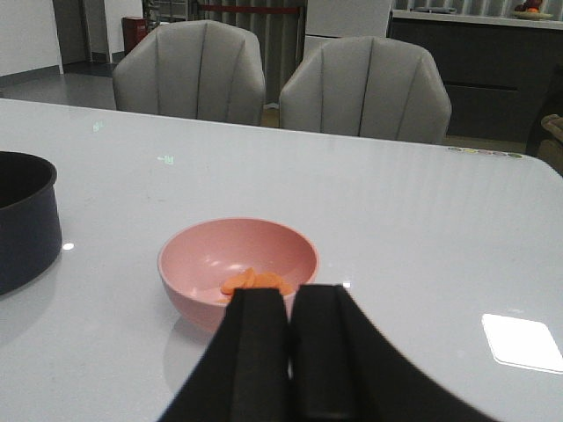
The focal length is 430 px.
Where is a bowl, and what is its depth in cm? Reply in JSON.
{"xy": [212, 251], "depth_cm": 42.9}
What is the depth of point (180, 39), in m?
1.35
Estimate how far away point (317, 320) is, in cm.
10.2
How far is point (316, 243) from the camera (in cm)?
50.7
